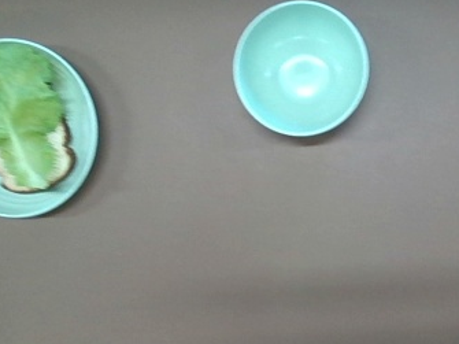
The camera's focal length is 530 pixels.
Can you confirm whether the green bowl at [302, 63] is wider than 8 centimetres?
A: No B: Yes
B
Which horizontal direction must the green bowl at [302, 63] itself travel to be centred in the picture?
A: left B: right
A
